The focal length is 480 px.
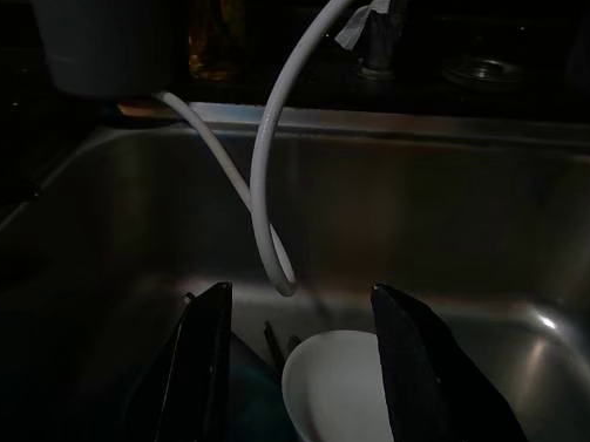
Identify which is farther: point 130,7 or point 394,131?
point 394,131

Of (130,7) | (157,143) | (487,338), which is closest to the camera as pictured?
(130,7)

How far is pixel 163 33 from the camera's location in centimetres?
40.4

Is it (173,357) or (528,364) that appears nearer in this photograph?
(173,357)

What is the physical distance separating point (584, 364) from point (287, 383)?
290mm

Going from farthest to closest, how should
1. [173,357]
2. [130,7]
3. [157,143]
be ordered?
[157,143]
[130,7]
[173,357]

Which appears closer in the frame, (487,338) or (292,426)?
(292,426)

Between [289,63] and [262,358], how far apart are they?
289 mm

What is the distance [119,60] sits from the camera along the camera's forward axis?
389 millimetres

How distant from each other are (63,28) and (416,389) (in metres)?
0.40

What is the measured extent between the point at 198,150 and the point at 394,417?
38.0 cm

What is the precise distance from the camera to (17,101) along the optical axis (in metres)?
0.39

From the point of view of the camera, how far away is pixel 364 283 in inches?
20.21

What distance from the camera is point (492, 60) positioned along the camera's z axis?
487 mm

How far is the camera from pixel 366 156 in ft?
1.45

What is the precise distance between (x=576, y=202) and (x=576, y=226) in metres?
0.03

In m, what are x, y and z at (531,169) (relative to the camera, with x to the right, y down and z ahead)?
(0.213, -0.047, 0.440)

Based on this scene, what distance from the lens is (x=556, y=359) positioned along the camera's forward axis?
477 millimetres

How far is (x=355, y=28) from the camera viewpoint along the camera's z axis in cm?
44.0

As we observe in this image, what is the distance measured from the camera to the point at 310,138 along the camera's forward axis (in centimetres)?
43.6

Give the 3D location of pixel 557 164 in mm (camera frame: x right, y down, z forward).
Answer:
(234, -50, 437)

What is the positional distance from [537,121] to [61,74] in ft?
1.41

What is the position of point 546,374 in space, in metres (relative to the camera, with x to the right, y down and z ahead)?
(0.240, 0.148, 0.466)
